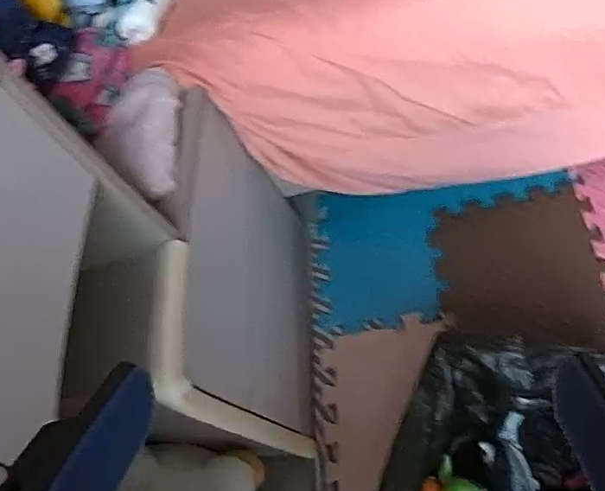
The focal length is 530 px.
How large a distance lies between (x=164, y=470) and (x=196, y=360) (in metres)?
0.234

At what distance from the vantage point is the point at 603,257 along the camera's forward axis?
2.690ft

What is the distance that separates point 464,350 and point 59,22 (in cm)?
73.5

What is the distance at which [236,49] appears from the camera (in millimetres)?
748

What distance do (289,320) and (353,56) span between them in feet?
1.465

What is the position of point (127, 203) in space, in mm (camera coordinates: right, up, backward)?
(-191, 44, -559)

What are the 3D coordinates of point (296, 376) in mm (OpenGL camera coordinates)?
(-11, -220, -882)

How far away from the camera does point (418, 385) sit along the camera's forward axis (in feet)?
2.111

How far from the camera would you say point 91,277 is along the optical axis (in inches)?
25.91

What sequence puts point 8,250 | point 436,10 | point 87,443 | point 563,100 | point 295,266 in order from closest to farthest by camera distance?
point 87,443 → point 8,250 → point 436,10 → point 563,100 → point 295,266

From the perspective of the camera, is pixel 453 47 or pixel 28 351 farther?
pixel 453 47

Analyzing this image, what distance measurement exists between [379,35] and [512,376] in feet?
1.611

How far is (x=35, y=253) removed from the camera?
0.408 meters

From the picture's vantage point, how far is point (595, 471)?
0.084 m

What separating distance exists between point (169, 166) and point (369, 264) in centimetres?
46.6

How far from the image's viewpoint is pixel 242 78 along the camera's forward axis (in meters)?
0.770

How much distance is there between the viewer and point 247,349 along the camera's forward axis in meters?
0.743

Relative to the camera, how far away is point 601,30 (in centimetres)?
64.9

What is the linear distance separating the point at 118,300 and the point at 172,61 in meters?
0.380

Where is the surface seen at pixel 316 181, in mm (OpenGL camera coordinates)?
(24, 112, -927)

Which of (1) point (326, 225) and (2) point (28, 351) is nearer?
(2) point (28, 351)

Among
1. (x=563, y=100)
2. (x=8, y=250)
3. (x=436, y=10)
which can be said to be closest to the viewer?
(x=8, y=250)

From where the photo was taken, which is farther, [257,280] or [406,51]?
[257,280]
